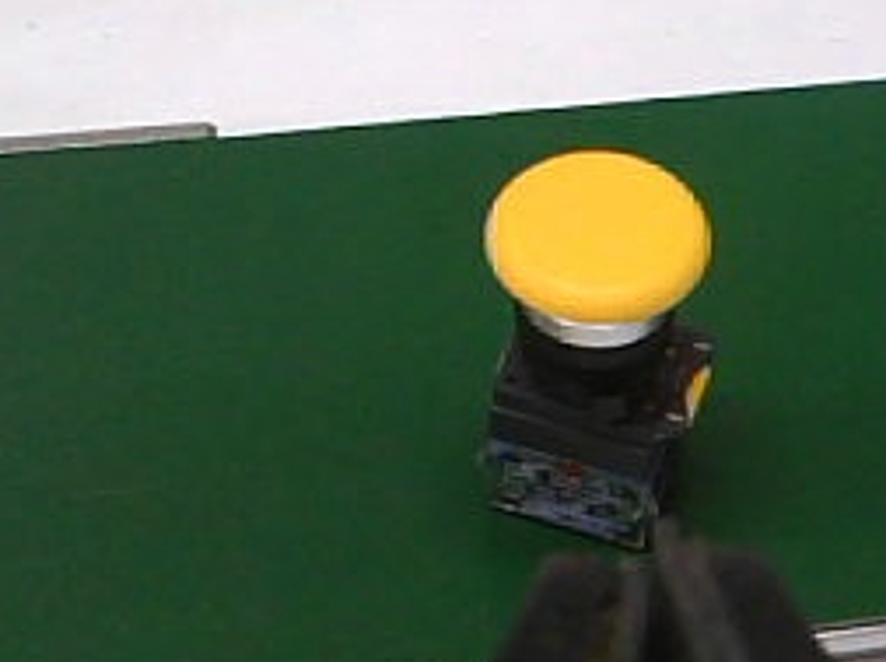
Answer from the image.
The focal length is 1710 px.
### Judging by the image, how wide do you think the yellow mushroom-head push button at <593, 236> is, in centimeters? Digits only.
4.0

### Need to know the nearer one: the yellow mushroom-head push button at <593, 236> or the green conveyor belt.
yellow mushroom-head push button

### What is the Euclidean distance between the green conveyor belt at <159, 418> and the yellow mushroom-head push button at <593, 236>, in centimeters? Digits only.
11.9

